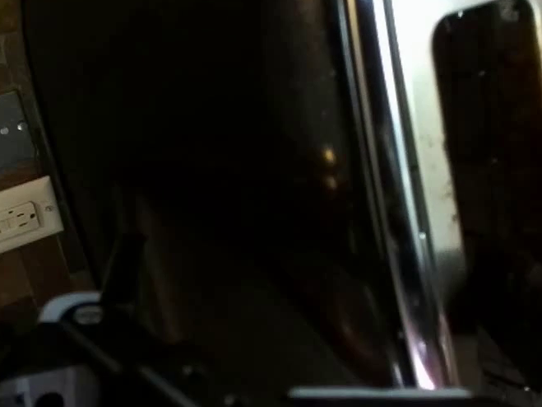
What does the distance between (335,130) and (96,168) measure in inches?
4.35

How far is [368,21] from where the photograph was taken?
0.424 feet

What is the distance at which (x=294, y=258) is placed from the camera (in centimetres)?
15.9

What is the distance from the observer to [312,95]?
0.449 ft

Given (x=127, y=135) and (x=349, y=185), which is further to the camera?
(x=127, y=135)

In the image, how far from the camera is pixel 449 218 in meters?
0.148

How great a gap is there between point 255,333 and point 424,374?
0.053 m

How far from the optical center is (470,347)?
156mm

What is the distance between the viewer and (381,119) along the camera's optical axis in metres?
0.134

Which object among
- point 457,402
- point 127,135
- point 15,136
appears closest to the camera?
point 457,402

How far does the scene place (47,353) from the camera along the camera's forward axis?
0.108 m

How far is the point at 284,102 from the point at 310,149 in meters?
0.013

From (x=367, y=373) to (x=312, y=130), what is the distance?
0.063 metres

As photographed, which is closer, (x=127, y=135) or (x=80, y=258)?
(x=127, y=135)

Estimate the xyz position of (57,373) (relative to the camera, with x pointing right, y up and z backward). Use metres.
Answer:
(-0.040, -0.032, -0.108)

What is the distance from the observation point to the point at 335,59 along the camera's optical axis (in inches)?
5.22

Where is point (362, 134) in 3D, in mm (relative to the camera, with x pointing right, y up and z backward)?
(20, 15, -136)

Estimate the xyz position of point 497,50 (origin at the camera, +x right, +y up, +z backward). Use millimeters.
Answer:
(58, 40, -166)

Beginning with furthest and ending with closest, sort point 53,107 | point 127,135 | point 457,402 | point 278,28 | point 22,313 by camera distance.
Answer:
point 22,313
point 53,107
point 127,135
point 278,28
point 457,402

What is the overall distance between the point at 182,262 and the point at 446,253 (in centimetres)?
8.6

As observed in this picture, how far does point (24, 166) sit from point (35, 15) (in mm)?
452

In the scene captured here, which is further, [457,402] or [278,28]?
[278,28]

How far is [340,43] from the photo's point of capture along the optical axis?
0.430 ft
